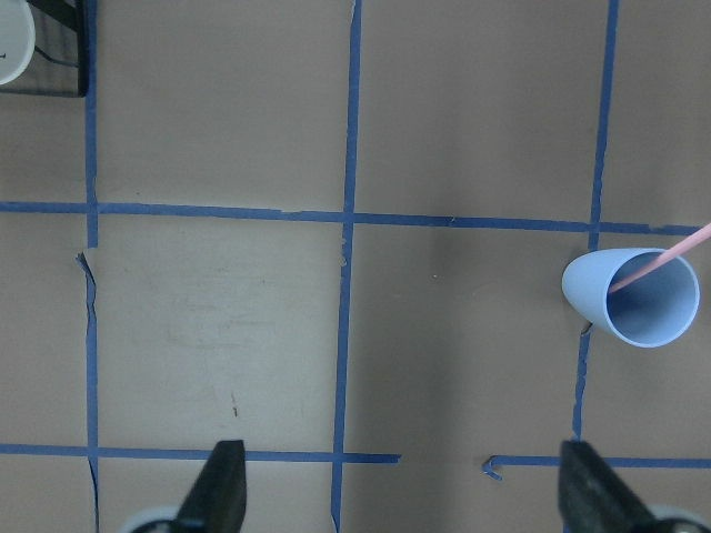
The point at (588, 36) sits 48.8 centimeters from the camera.
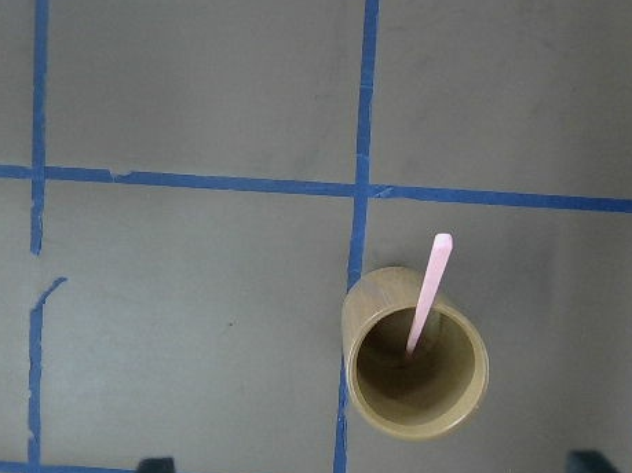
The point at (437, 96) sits 46.8 centimeters from the camera.
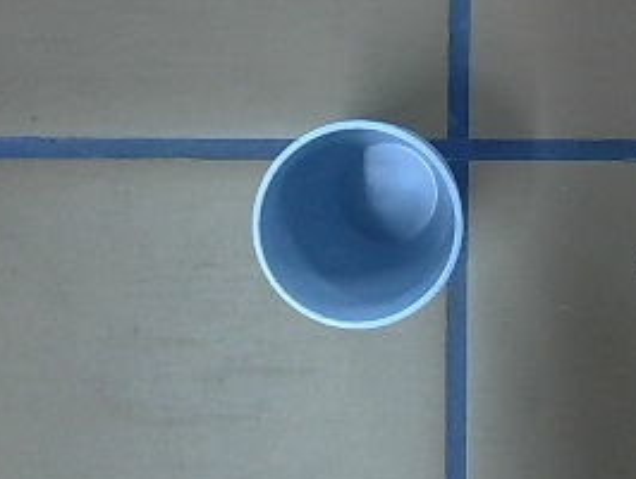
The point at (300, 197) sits 50.1 centimeters from the camera.
